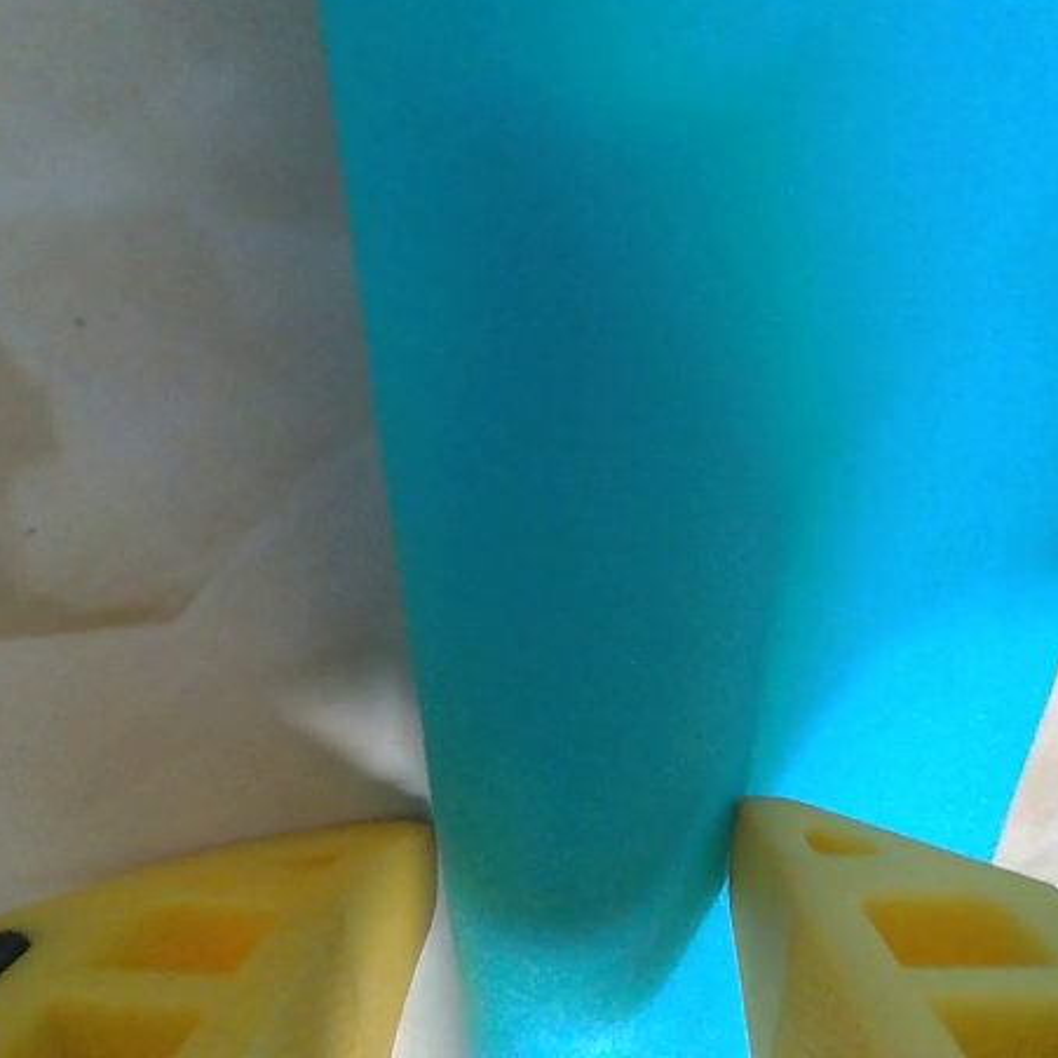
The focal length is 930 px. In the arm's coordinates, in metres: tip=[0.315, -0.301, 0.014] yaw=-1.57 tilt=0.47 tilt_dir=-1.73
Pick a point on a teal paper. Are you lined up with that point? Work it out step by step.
Teal paper: pixel (780, 249)
Where the gripper would land: (566, 838)
Offset right in the picture ≈ 0.018 m
Offset up in the picture ≈ 0.058 m
Picture right, in the arm's axes = (cos(yaw), sin(yaw)) = (cos(-1.57), sin(-1.57)) = (0.001, -1.000)
Picture up, in the arm's axes = (-sin(yaw), cos(yaw)) = (1.000, 0.001)
Move = offset right × picture right + offset up × picture up = 0.018 × (0.001, -1.000) + 0.058 × (1.000, 0.001) = (0.058, -0.018) m
Goal = tip + move = (0.315, -0.301) + (0.058, -0.018) = (0.373, -0.319) m
Length of the move = √(0.058² + (-0.018)²) = 0.061 m
Lined up (within 0.02 m)? 0.061 ≥ 0.02, so no
